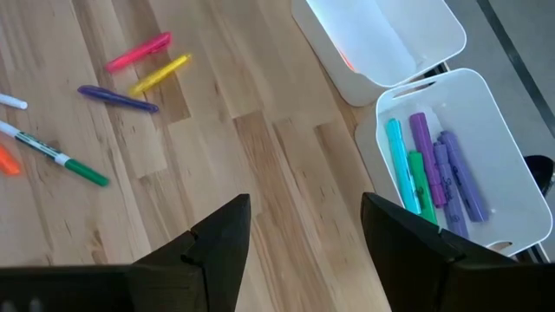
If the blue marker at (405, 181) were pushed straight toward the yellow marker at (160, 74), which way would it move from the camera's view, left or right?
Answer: Left
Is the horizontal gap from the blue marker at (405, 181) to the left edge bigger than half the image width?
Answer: Yes
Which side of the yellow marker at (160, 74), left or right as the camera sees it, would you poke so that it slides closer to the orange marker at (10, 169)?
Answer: Right
